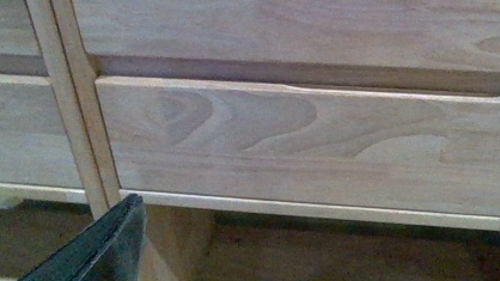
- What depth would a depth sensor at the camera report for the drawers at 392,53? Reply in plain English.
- From the lens, the drawers at 392,53 are about 15.7 inches away.
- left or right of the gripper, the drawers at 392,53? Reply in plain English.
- To reach the drawers at 392,53, the hand has to go right.
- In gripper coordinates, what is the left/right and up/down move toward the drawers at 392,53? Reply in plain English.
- To line the gripper up with the drawers at 392,53 in its own frame, it should move 2.8 inches right and 3.6 inches down.
